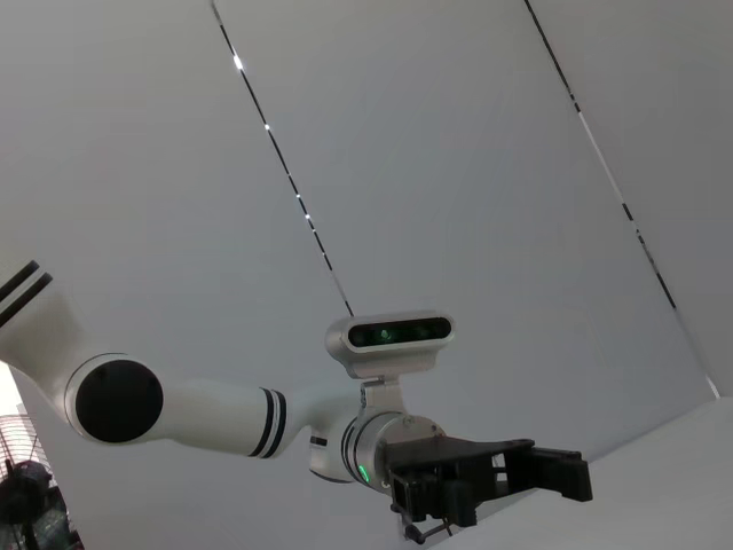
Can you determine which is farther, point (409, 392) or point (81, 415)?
point (409, 392)

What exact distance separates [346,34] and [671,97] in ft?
1.338

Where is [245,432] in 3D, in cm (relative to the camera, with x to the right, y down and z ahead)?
(-10.2, 12.3, 55.0)

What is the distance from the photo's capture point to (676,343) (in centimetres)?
93.0

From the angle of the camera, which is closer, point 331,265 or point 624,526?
point 624,526

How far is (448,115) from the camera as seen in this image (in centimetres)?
92.0

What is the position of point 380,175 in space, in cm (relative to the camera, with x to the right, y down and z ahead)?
(0.8, -13.3, 91.2)

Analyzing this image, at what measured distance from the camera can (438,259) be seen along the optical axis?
0.914 m

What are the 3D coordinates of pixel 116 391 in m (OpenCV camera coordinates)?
(-0.184, 0.082, 0.498)

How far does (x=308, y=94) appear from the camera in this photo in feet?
2.978

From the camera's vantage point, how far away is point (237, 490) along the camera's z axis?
2.861 ft

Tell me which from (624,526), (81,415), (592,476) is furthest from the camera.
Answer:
(592,476)

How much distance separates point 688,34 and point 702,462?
0.447 meters

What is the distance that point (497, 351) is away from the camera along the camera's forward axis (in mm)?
915

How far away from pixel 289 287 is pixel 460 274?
0.742 feet

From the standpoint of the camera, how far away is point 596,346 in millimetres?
924

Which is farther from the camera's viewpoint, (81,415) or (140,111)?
(140,111)

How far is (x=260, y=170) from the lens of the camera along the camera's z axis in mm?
897

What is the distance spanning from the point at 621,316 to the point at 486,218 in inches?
8.76

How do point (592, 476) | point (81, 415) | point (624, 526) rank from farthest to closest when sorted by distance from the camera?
point (592, 476) > point (624, 526) > point (81, 415)

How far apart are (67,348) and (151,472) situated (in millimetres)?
405

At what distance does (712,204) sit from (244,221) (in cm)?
55.8

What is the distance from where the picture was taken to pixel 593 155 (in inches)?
36.66
